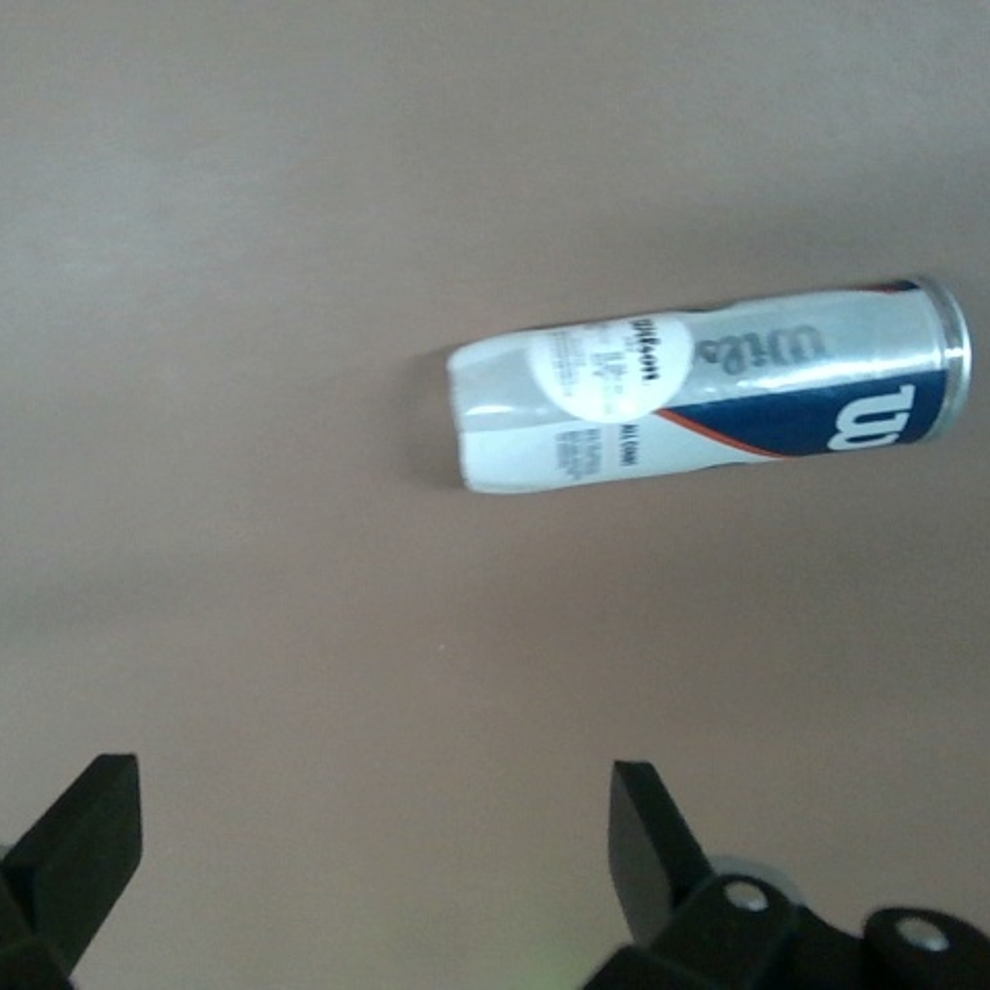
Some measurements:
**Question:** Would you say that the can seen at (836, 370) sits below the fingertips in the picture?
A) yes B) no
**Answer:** B) no

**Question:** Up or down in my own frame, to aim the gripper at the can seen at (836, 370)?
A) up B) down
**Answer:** A) up

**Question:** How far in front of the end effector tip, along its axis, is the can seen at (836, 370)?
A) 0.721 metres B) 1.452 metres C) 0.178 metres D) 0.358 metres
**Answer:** C) 0.178 metres

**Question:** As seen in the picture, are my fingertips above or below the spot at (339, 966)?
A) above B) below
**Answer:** A) above

